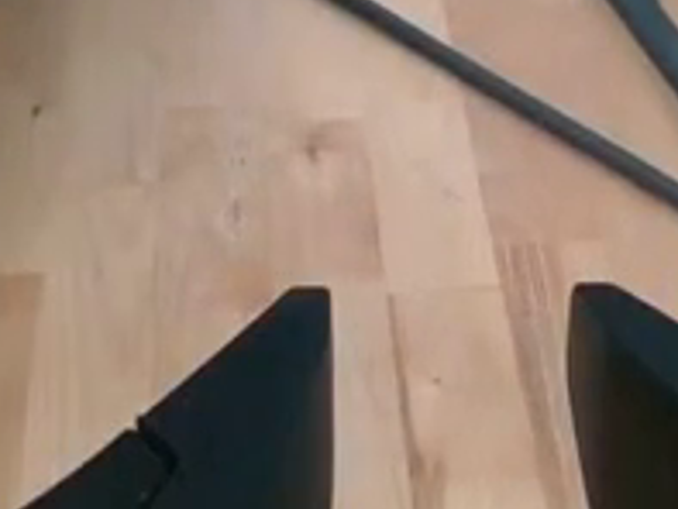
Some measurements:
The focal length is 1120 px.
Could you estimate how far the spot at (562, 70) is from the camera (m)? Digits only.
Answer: 0.534
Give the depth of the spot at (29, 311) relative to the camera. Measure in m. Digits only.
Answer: 0.448
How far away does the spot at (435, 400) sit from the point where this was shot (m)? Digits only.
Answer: 0.427
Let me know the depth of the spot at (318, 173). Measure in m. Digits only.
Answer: 0.493
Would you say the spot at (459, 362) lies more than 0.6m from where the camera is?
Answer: No.
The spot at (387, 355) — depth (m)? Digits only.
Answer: 0.439
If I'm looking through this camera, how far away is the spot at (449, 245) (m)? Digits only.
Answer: 0.470
